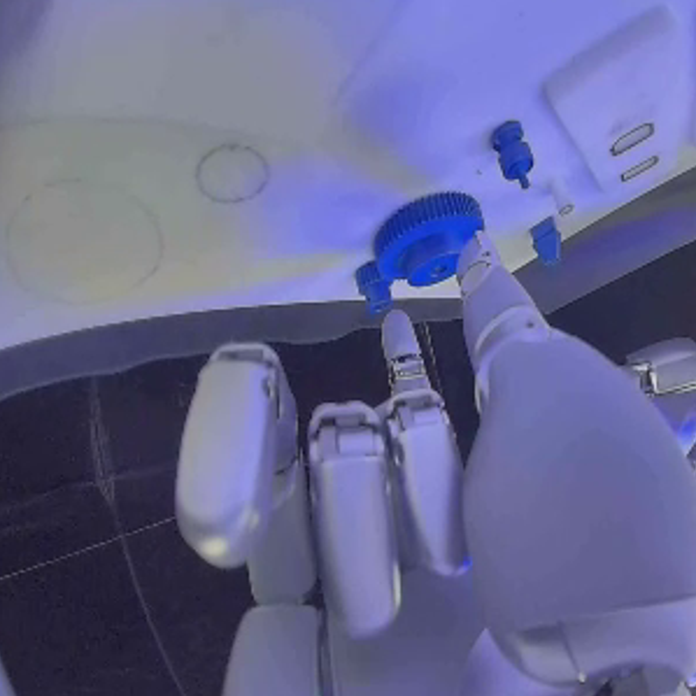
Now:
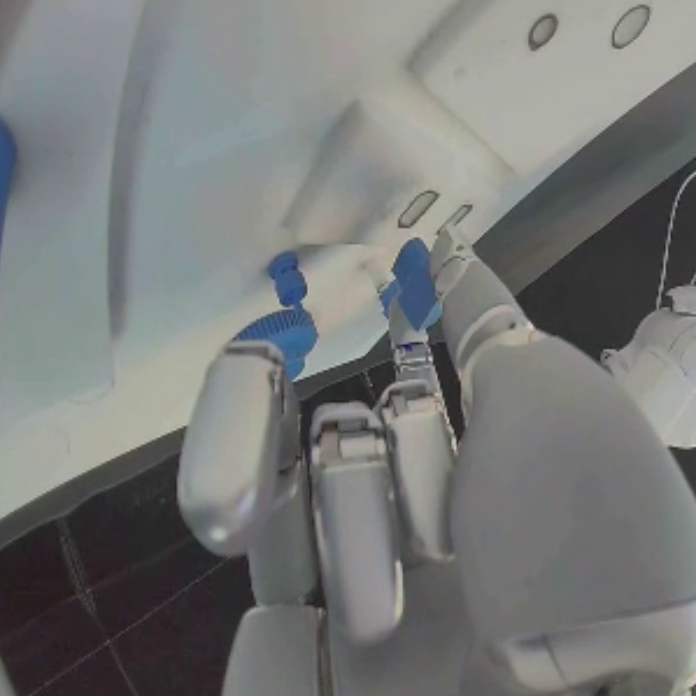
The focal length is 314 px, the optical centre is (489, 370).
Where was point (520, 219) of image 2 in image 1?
[657, 201]
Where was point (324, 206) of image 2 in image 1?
[596, 84]
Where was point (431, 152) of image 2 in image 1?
[673, 90]
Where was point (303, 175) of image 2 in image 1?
[593, 43]
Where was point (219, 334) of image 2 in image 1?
[404, 184]
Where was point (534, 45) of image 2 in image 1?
out of view
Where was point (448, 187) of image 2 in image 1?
[659, 131]
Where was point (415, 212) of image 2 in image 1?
[628, 143]
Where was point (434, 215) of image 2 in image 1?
[634, 154]
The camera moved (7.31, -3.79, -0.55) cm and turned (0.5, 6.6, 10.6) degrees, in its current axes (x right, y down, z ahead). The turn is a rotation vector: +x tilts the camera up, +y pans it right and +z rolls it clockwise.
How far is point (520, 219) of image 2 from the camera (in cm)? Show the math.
In image 1: (657, 201)
Lens distortion: too large to triangulate
Estimated depth ≈ 27.7 cm
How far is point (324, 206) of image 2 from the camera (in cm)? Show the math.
In image 1: (596, 84)
Lens distortion: too large to triangulate
Estimated depth ≈ 10.1 cm
